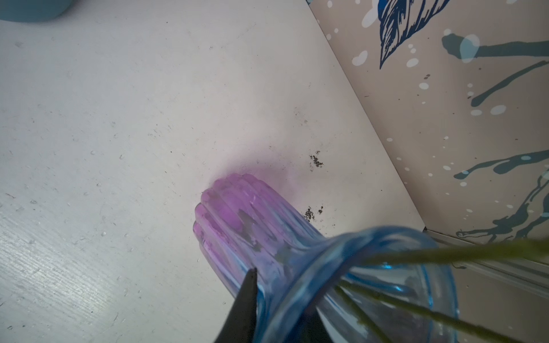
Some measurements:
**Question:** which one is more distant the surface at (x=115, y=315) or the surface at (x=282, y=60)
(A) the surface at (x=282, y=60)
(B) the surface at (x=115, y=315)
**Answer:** A

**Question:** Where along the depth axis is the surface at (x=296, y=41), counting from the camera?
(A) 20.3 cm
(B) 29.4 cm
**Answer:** B

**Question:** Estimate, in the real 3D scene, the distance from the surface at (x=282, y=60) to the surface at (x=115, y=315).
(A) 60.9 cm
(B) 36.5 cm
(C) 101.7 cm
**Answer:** B

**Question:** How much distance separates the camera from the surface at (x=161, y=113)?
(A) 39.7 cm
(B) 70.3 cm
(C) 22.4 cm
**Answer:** C

